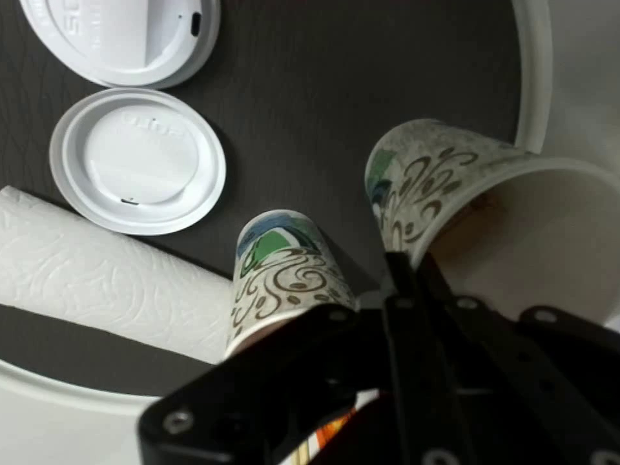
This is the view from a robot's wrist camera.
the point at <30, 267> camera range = 26.6 cm.
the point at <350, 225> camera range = 34.5 cm.
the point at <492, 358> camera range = 9.6 cm.
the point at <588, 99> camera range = 34.0 cm.
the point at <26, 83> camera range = 25.3 cm.
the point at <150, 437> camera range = 8.0 cm.
